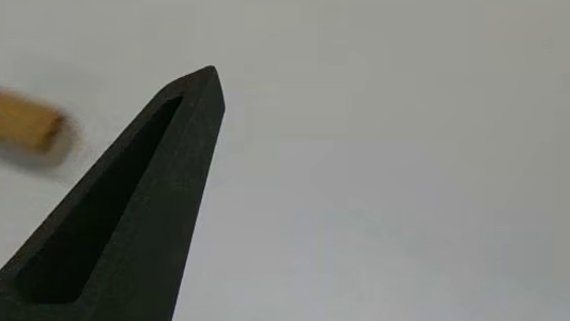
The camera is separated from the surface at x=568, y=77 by 599 millimeters.
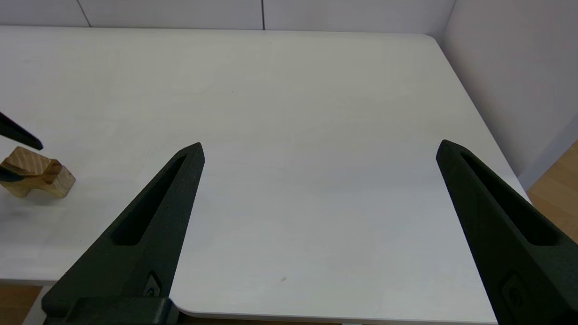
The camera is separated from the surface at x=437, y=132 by 475 millimeters.
